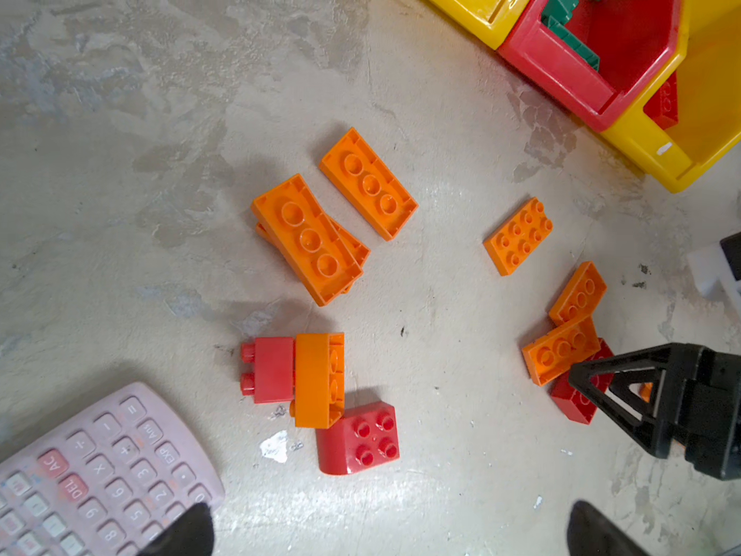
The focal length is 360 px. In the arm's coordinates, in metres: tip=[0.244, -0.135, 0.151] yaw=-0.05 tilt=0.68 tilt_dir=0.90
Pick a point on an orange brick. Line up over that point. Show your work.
Orange brick: pixel (354, 168)
Spot straight below the gripper: (294, 426)
Gap right in the image ≈ 0.038 m
Gap up in the image ≈ 0.148 m
Image right, in the arm's axes = (cos(yaw), sin(yaw)) = (cos(-0.05), sin(-0.05)) = (0.999, -0.050)
Image up, in the arm's axes = (-sin(yaw), cos(yaw)) = (0.050, 0.999)
Move = gap right · image right + gap up · image up = 0.038 · (0.999, -0.050) + 0.148 · (0.050, 0.999) = (0.045, 0.146) m
Target = tip + move = (0.244, -0.135) + (0.045, 0.146) = (0.289, 0.011) m
Length of the move = √(0.045² + 0.146²) = 0.153 m
Lined up before moving (within 0.02 m)? 0.153 ≥ 0.02, so no
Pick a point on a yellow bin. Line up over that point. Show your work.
Yellow bin: pixel (676, 153)
Spot straight below the gripper: (294, 426)
Gap right in the image ≈ 0.342 m
Gap up in the image ≈ 0.206 m
Image right, in the arm's axes = (cos(yaw), sin(yaw)) = (cos(-0.05), sin(-0.05)) = (0.999, -0.050)
Image up, in the arm's axes = (-sin(yaw), cos(yaw)) = (0.050, 0.999)
Move = gap right · image right + gap up · image up = 0.342 · (0.999, -0.050) + 0.206 · (0.050, 0.999) = (0.352, 0.189) m
Target = tip + move = (0.244, -0.135) + (0.352, 0.189) = (0.596, 0.054) m
Length of the move = √(0.352² + 0.189²) = 0.400 m
Lined up before moving (within 0.02 m)? 0.400 ≥ 0.02, so no
